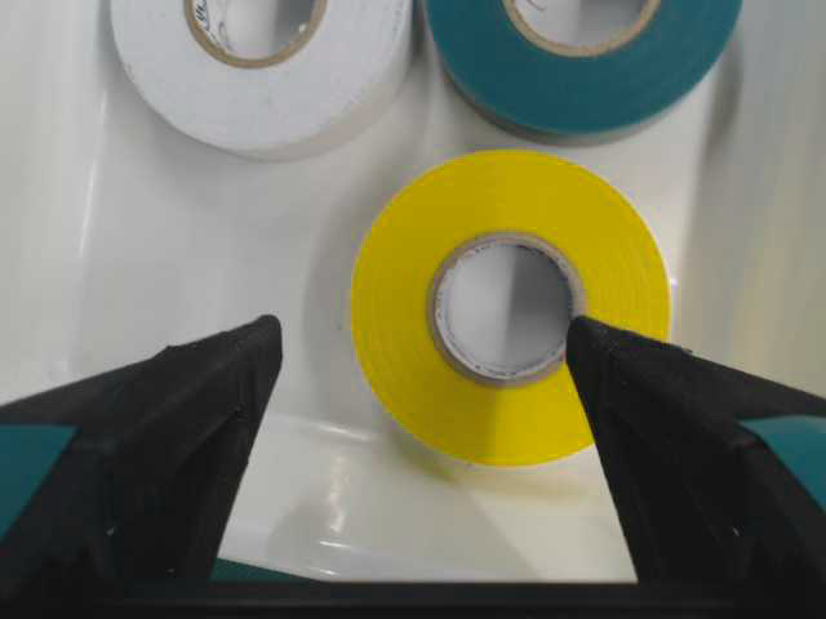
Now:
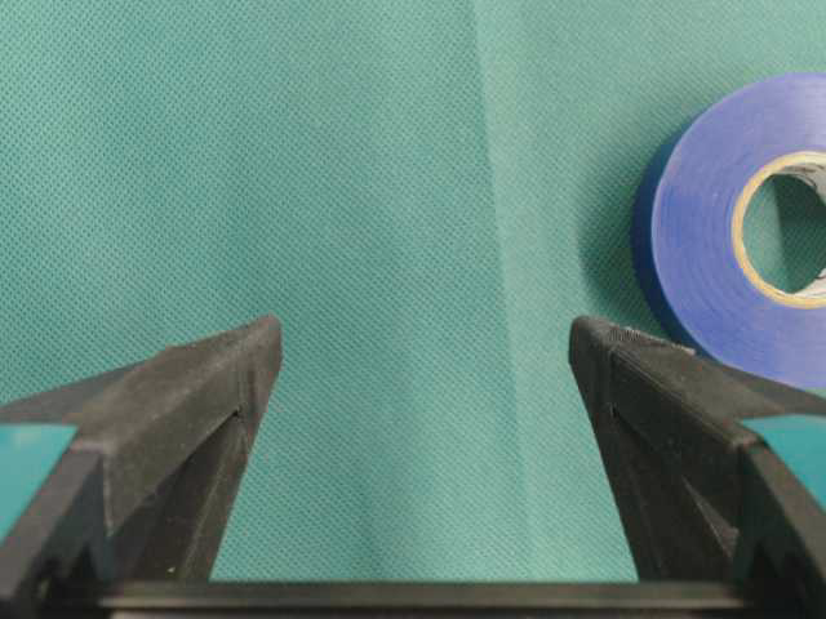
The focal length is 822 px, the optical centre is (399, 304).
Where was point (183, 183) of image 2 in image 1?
out of view
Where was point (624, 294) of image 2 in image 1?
out of view
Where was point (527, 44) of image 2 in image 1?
out of view
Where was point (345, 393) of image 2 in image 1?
out of view
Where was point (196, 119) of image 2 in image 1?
out of view
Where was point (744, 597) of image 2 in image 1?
on the gripper
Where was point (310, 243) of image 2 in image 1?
out of view
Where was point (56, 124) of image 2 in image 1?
out of view
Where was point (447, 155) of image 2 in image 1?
out of view
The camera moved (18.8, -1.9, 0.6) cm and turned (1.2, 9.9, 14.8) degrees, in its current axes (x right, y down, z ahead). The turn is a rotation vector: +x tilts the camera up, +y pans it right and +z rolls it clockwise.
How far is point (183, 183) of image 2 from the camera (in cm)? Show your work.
Match in image 1: out of view, so can't triangulate
Estimated depth ≈ 20.7 cm
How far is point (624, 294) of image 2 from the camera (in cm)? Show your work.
Match in image 1: out of view, so can't triangulate
Estimated depth ≈ 21.0 cm
